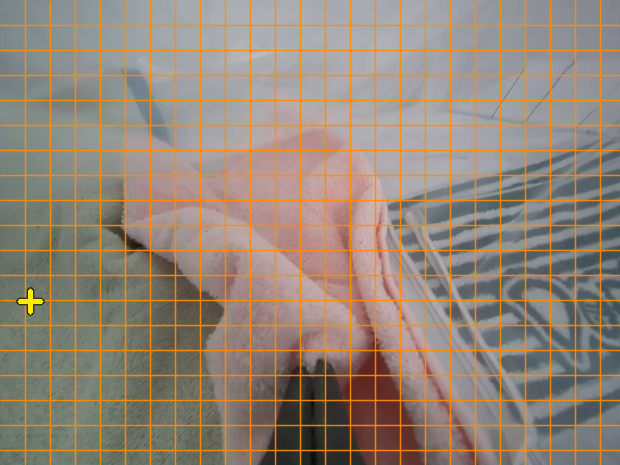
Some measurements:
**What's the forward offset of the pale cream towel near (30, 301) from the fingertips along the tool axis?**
0.062 m.

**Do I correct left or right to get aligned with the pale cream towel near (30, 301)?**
Left.

